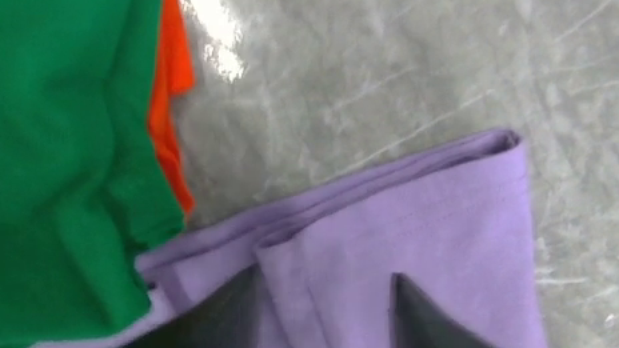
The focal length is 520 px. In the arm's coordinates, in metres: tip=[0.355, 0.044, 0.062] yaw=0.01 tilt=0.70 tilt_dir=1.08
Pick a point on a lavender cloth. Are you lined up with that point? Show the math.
Lavender cloth: pixel (440, 216)
Going straight down, the gripper lands at: (281, 235)
Offset right in the picture ≈ 0.066 m
Offset up in the picture ≈ 0.001 m
Picture right, in the arm's axes = (cos(yaw), sin(yaw)) = (cos(0.01), sin(0.01)) = (1.000, 0.010)
Picture up, in the arm's axes = (-sin(yaw), cos(yaw)) = (-0.010, 1.000)
Move = offset right · picture right + offset up · picture up = 0.066 · (1.000, 0.010) + 0.001 · (-0.010, 1.000) = (0.066, 0.002) m
Target = tip + move = (0.355, 0.044) + (0.066, 0.002) = (0.421, 0.046) m
Distance to move = √(0.066² + 0.002²) = 0.066 m
Lined up (within 0.02 m)? 0.066 ≥ 0.02, so no
